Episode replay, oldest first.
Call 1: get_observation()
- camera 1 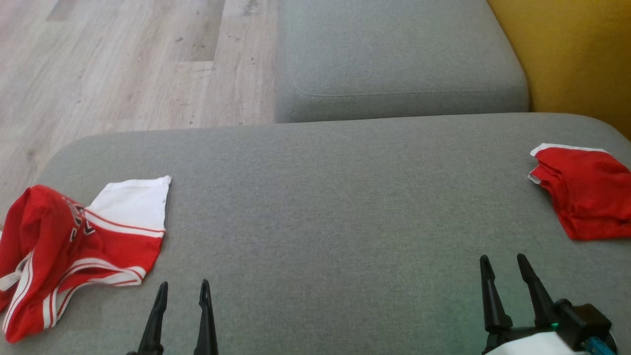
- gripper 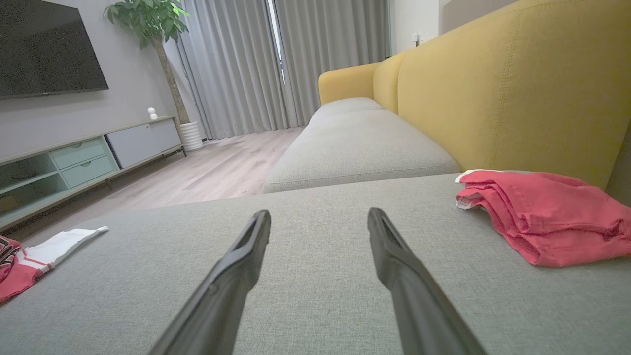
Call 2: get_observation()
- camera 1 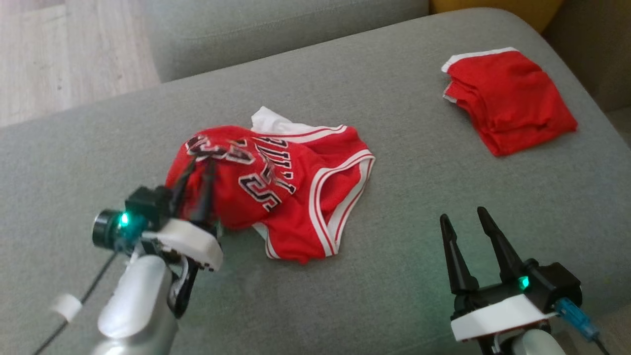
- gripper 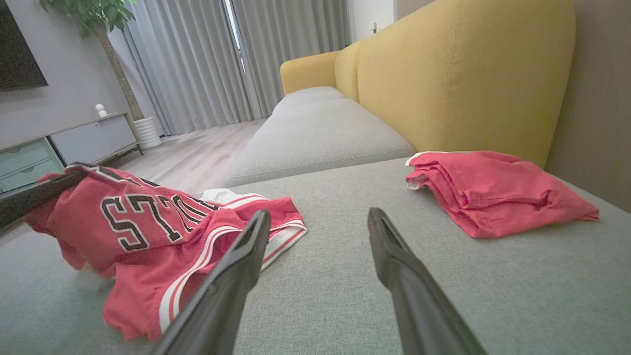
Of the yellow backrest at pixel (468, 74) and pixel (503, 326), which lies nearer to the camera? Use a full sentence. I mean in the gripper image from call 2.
In the comparison between the yellow backrest at pixel (468, 74) and pixel (503, 326), the closer to the camera is pixel (503, 326).
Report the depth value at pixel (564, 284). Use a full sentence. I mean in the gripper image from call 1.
The z-distance from the camera to pixel (564, 284) is 0.21 m.
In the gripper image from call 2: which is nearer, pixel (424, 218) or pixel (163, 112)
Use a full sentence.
Out of pixel (424, 218) and pixel (163, 112), closest to the camera is pixel (424, 218).
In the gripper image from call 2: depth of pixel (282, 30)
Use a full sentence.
The camera's distance to pixel (282, 30) comes out to 3.13 m.
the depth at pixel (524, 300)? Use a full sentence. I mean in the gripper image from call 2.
The image puts pixel (524, 300) at a depth of 0.19 m.
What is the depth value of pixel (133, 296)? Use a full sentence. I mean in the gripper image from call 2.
Pixel (133, 296) sits 0.20 m from the camera.
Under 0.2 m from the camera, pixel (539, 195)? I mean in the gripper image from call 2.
no
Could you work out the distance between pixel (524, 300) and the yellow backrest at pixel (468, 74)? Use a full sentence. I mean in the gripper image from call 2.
Measured in 3D, the distance from pixel (524, 300) to the yellow backrest at pixel (468, 74) is 0.51 m.
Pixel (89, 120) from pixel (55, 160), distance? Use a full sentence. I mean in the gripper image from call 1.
Measured point to point, pixel (89, 120) and pixel (55, 160) are 0.78 m apart.
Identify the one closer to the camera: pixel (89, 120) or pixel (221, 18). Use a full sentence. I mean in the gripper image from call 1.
Out of pixel (89, 120) and pixel (221, 18), closest to the camera is pixel (89, 120).
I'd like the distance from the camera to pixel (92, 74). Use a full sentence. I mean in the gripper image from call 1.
Along the camera's viewing axis, pixel (92, 74) is 2.15 m out.
